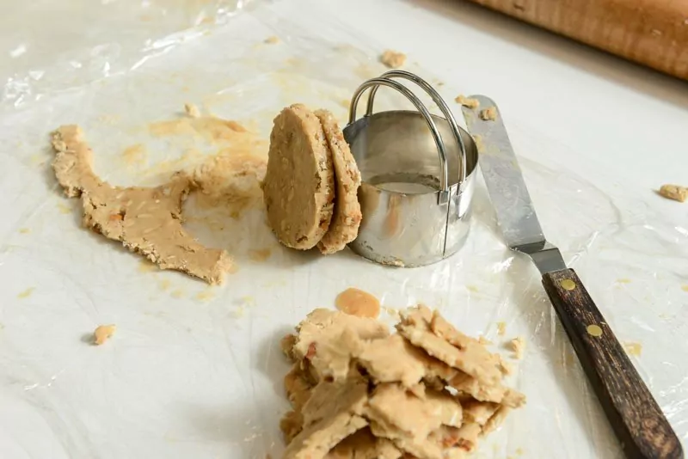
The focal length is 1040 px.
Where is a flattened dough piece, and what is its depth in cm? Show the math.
Location: (135, 211)
Endpoints: (52, 146), (221, 277)
Size in the image = √((221 - 52)² + (277 - 146)²) = 214 px
Real size ≈ 9.5 cm
Depth = focal length × real size / size in the image = 1040 × 9.5 / 214 = 46.2 cm
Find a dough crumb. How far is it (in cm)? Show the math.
Location: (358, 303)
Endpoints: (335, 298), (379, 309)
Size in the image = √((379 - 335)² + (309 - 298)²) = 45 px
Real size ≈ 1.9 cm
Depth = focal length × real size / size in the image = 1040 × 1.9 / 45 = 43.9 cm
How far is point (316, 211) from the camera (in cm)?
41.8
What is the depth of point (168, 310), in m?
0.426
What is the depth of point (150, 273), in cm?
44.1
